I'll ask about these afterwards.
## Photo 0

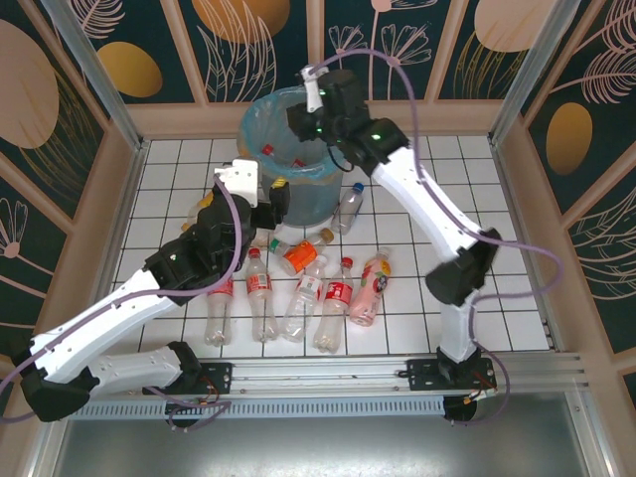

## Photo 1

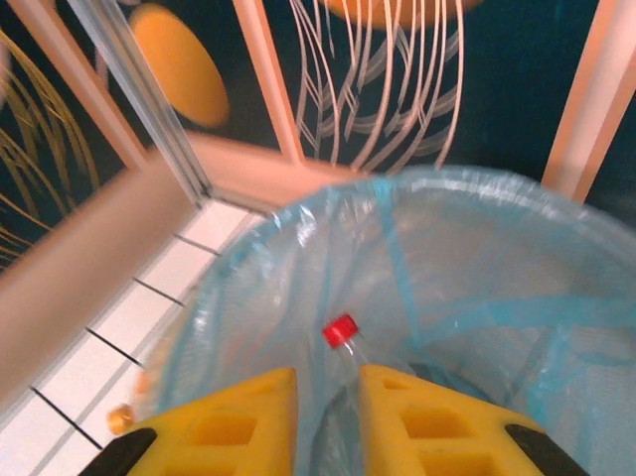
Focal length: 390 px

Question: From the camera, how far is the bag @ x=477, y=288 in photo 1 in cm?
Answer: 30.5 cm

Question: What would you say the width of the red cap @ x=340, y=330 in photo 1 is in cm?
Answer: 2.0 cm

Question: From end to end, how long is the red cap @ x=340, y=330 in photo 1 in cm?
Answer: 3.1 cm

